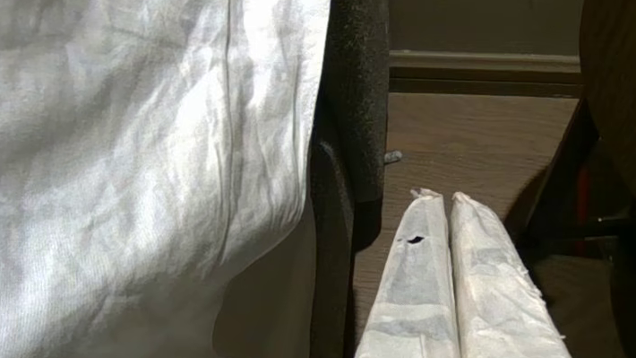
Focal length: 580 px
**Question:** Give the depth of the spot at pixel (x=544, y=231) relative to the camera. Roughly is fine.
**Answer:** 28 inches.

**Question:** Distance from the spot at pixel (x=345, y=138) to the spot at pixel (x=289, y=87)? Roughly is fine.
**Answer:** 13 inches.

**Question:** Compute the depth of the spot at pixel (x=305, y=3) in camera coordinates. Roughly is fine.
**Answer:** 9 inches.

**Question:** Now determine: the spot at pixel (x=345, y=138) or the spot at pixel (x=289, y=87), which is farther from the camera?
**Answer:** The spot at pixel (x=345, y=138).

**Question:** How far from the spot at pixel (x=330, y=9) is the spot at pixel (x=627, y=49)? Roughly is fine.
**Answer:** 6 inches.

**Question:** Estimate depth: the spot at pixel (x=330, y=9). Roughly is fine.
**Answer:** 9 inches.

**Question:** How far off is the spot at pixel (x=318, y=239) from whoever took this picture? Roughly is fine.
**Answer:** 18 inches.

